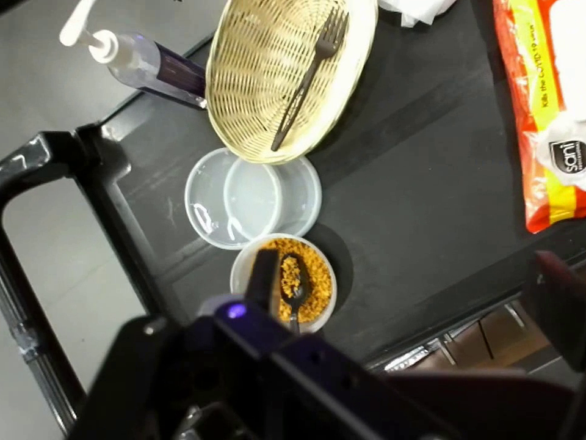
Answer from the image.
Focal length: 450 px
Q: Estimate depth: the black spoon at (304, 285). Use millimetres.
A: That's 498mm.
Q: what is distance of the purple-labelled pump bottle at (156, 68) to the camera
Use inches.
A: I'd estimate 16in.
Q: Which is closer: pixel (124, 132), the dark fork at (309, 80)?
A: It looks like the dark fork at (309, 80) is nearer.
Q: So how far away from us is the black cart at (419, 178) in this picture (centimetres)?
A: Depth: 48cm.
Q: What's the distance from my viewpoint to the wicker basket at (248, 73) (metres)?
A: Estimated at 0.51m.
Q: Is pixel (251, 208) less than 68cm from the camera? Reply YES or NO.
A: YES
